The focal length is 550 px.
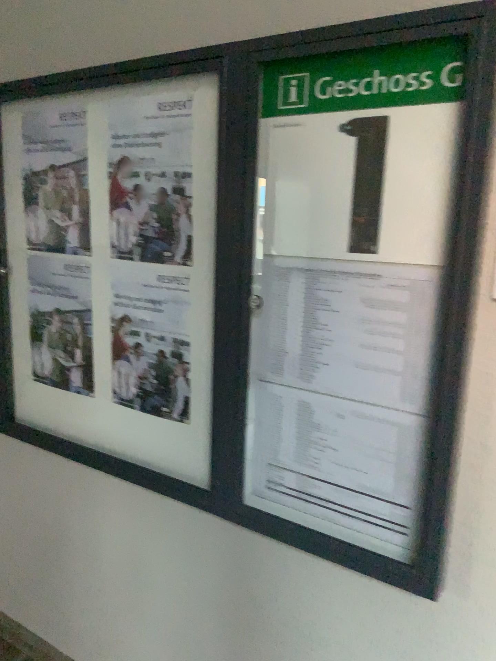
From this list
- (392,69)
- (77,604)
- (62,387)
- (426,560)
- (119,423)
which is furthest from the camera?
(77,604)

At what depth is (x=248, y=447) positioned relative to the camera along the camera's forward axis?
1391 mm

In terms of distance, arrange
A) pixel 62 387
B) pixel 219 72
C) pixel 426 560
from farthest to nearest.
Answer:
pixel 62 387 > pixel 219 72 > pixel 426 560

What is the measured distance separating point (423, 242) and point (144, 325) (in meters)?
0.79

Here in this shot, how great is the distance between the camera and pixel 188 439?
1508mm

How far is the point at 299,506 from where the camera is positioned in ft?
4.36

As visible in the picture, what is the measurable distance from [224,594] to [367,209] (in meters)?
1.10

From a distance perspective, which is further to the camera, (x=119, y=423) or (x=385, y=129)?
(x=119, y=423)

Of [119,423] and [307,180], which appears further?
[119,423]

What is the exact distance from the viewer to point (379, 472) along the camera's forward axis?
121 centimetres

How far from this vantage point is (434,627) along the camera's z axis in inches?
46.6

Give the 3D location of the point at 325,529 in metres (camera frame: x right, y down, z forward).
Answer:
(0.18, 0.48, 1.29)

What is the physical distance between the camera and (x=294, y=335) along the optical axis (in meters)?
1.28

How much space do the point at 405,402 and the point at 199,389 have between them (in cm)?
55

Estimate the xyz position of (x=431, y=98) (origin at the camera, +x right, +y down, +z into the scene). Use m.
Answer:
(0.35, -0.43, 1.04)

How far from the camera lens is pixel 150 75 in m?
1.38

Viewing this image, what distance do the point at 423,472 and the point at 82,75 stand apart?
4.37 ft

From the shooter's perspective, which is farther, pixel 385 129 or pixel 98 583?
pixel 98 583

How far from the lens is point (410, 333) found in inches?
44.3

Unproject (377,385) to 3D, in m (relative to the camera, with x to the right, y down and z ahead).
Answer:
(0.28, 0.13, 1.18)

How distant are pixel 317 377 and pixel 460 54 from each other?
2.30 ft

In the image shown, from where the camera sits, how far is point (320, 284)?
4.01 feet

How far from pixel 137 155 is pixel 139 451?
2.77ft
